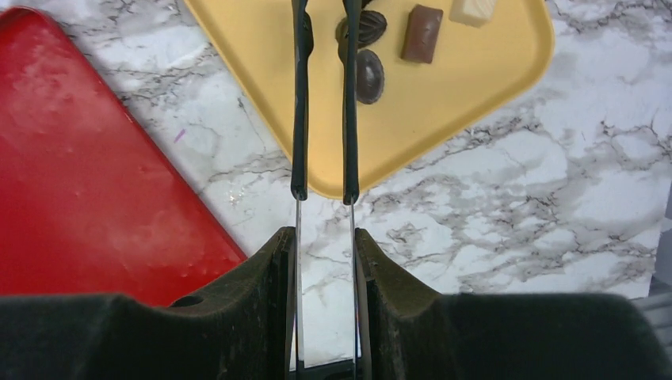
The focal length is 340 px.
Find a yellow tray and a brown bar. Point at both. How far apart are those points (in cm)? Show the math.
Yellow tray: at (441, 94), depth ≈ 26.9 cm
Brown bar: at (428, 36), depth ≈ 23.8 cm
Difference in the image plane ≈ 3.7 cm
Depth difference = 26.9 - 23.8 = 3.1 cm
Straight-line distance = √(difference in the image plane² + depth difference²) = √(3.7² + 3.1²) = 4.8 cm
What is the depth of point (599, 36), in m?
0.280
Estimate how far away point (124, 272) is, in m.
0.268
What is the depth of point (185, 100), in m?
0.242
